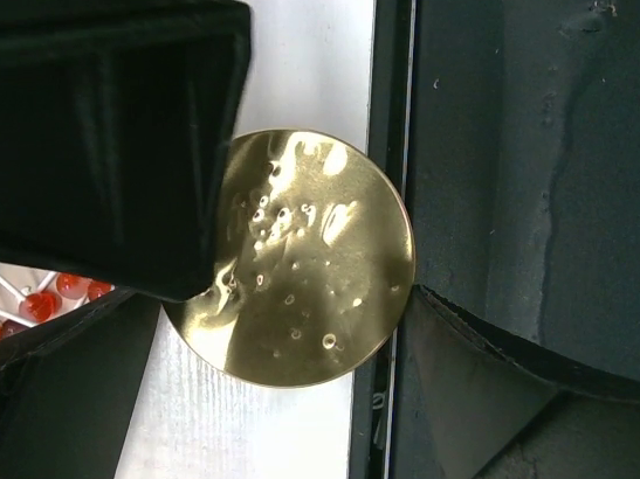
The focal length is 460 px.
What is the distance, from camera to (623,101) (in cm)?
20.9

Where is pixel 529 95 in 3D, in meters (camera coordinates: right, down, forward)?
(0.093, -0.064, 0.208)

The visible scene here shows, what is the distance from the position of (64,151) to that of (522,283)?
197 millimetres

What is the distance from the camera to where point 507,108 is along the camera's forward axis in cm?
20.8

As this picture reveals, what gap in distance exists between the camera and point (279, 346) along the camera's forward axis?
142mm

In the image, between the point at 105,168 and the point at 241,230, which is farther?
the point at 241,230

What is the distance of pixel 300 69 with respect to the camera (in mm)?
205

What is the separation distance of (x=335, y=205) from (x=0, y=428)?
0.094 meters

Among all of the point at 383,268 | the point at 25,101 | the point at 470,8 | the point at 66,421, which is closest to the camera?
the point at 25,101

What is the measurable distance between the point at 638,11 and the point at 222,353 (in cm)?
22.5

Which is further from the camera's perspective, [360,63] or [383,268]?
[360,63]

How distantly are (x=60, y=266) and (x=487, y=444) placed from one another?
9.0 centimetres

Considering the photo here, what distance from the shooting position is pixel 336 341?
0.465 ft

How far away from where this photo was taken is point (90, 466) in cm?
10.1

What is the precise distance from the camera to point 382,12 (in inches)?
8.04

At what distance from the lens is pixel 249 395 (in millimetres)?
216

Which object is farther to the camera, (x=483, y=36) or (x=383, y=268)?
(x=483, y=36)

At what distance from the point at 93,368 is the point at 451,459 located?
8.5 centimetres

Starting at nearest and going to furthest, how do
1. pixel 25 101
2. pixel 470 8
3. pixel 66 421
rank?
pixel 25 101
pixel 66 421
pixel 470 8

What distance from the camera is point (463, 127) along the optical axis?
0.209 meters

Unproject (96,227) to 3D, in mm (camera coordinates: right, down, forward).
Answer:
(-45, -2, 91)

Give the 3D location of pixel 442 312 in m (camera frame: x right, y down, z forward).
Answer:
(0.030, 0.018, 0.116)

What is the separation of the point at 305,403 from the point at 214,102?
168 mm
